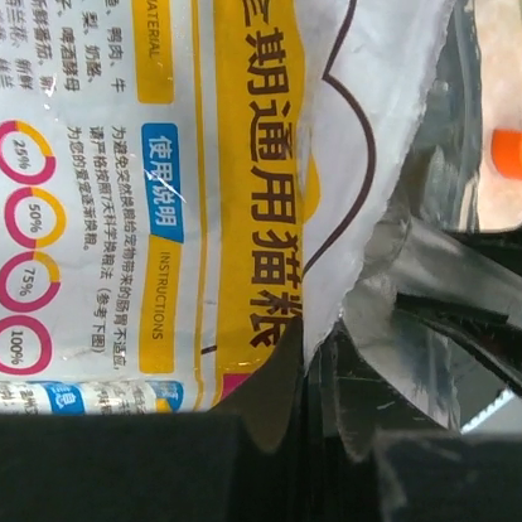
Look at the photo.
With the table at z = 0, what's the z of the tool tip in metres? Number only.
0.220
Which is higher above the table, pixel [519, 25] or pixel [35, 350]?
pixel [35, 350]
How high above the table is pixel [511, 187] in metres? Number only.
0.000
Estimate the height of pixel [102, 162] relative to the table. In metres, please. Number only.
0.163
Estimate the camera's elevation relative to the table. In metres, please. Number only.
0.342
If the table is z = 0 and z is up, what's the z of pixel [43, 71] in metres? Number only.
0.156
